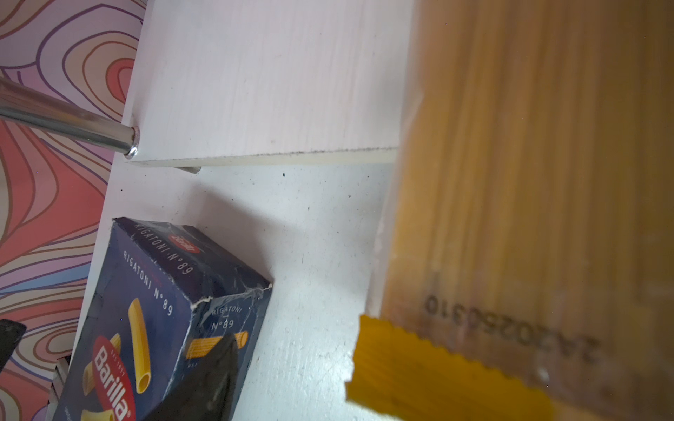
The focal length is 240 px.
[INFO] the point at [89, 351] distance from lens: 20.2 cm.
[INFO] depth of the point at [231, 21]: 16.3 cm.
[INFO] estimated 3D distance, the point at [395, 73] to the point at [193, 259]: 16.8 cm.
[INFO] camera depth of the point at [169, 343]: 14.7 cm.
[INFO] depth at the point at [212, 405]: 7.6 cm.
